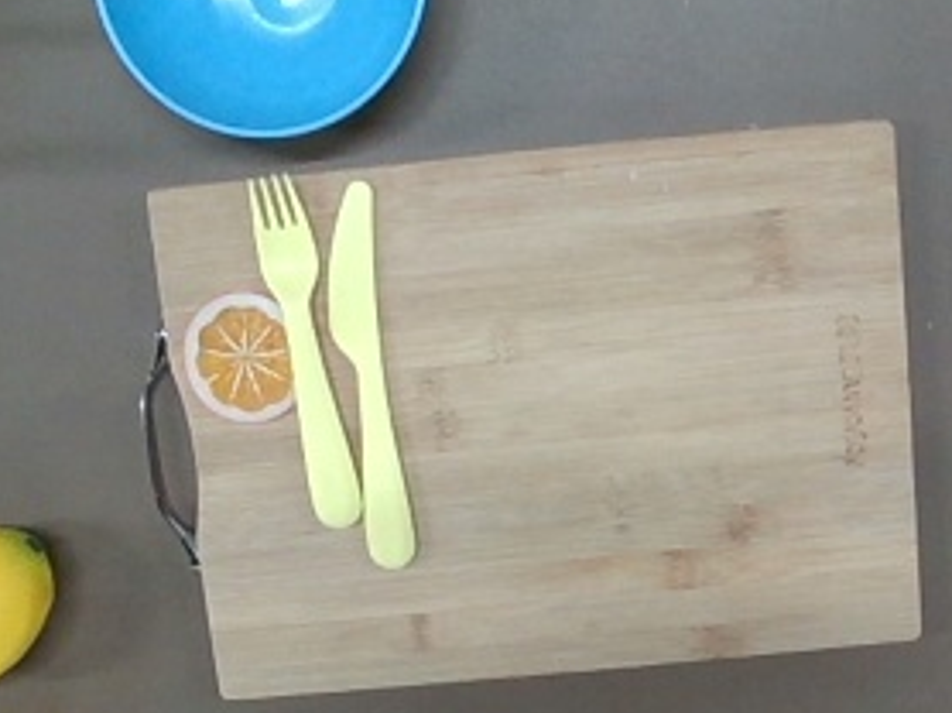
(1) Once the photo is flipped top to bottom, which side of the frame holds the orange at (x=238, y=334), left or right? Answer in JSON.
Solution: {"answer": "left"}
(2) Scanning the photo from its right edge to its left, does the centre come after or before the orange at (x=238, y=334)? Answer in JSON.
Solution: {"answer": "before"}
